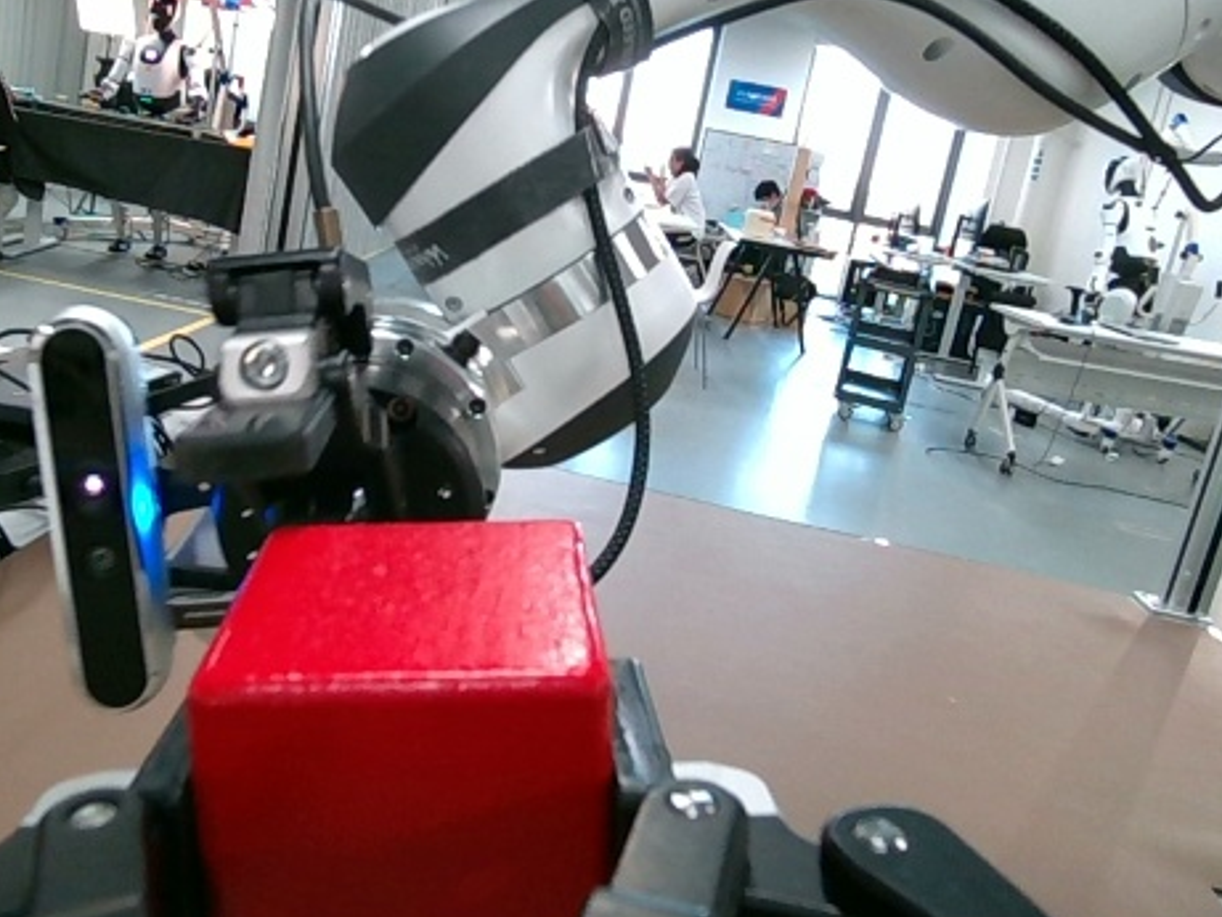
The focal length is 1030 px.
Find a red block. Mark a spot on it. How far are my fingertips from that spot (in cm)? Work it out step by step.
Where the fingertips would meet: pixel (423, 715), depth ≈ 16.4 cm
Red block: pixel (401, 706), depth ≈ 11.7 cm
Forward = object depth − fingertip depth = 11.7 − 16.4 = -4.7 cm
Right of the fingertips ≈ 0.0 cm
Down from the fingertips ≈ -1.9 cm
Total distance = √(forward² + right² + down²) = √((-4.7)² + 0.0² + (-1.9)²) = 5.1 cm
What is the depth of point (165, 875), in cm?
12.1
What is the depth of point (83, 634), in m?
0.250
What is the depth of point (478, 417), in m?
0.348
